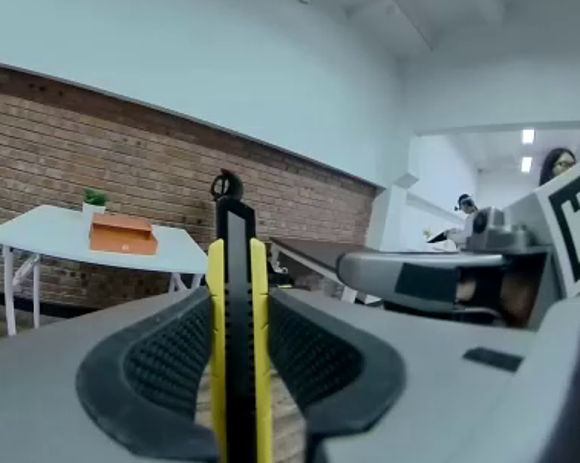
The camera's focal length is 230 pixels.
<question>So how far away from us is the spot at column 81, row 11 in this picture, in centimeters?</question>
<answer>55.6 cm</answer>
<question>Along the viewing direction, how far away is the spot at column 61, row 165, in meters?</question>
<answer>0.875 m</answer>
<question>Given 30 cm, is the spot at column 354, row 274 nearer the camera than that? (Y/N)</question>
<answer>Y</answer>
